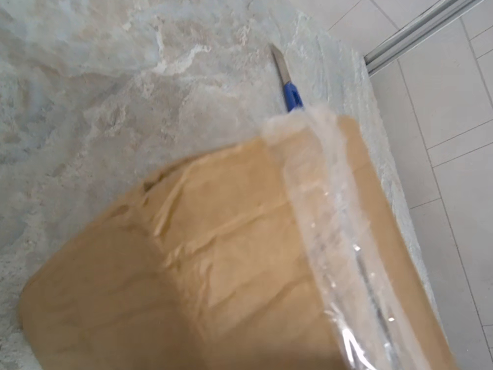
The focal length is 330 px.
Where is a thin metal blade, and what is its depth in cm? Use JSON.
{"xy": [275, 51], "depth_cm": 44.5}
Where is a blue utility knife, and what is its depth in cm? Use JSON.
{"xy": [291, 96], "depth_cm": 43.1}
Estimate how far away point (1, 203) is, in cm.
19.0
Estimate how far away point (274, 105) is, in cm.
41.2
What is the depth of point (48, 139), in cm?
21.7
